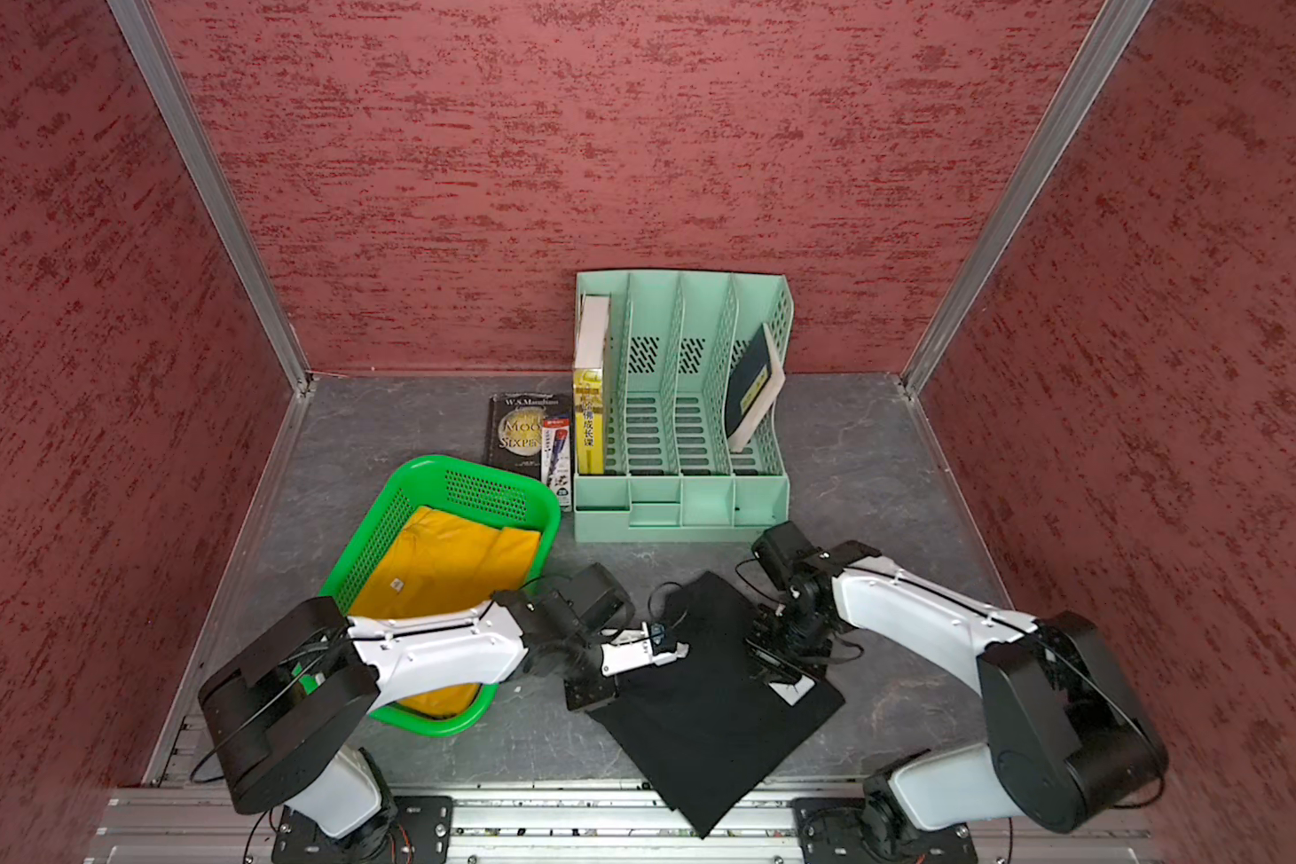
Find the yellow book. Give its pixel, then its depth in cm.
(589, 366), 86.7 cm
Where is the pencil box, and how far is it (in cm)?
(556, 435), 109.4 cm
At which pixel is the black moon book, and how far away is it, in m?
(515, 418), 1.139 m
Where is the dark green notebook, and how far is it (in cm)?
(756, 376), 102.8 cm
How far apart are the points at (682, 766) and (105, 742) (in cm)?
69.0
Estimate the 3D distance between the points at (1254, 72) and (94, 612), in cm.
136.8
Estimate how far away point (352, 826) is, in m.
0.626
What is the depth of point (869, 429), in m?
1.164
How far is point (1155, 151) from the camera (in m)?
0.754
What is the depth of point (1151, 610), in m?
0.756
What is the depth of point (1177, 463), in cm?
72.7
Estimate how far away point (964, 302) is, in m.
1.110
